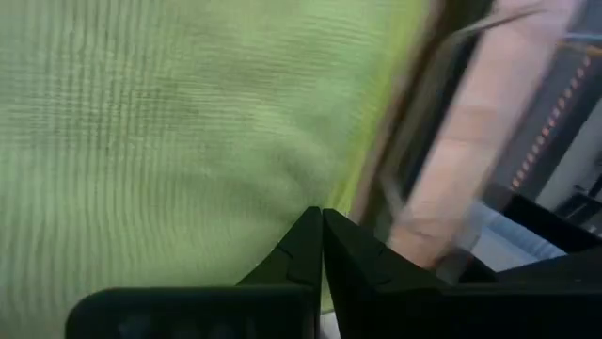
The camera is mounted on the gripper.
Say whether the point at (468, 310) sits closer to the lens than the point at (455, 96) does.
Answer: Yes.
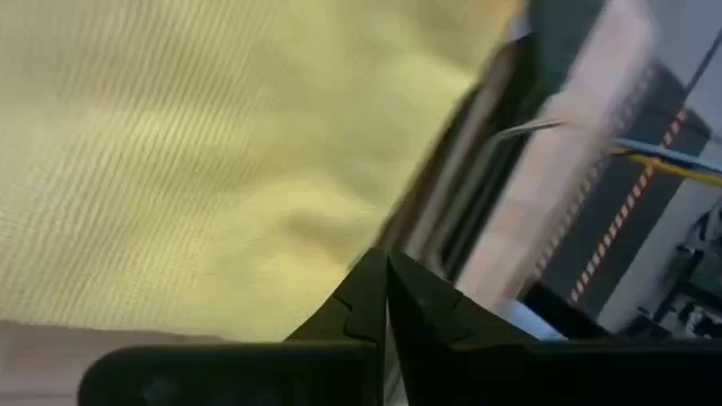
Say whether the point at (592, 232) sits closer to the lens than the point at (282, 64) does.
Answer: No.
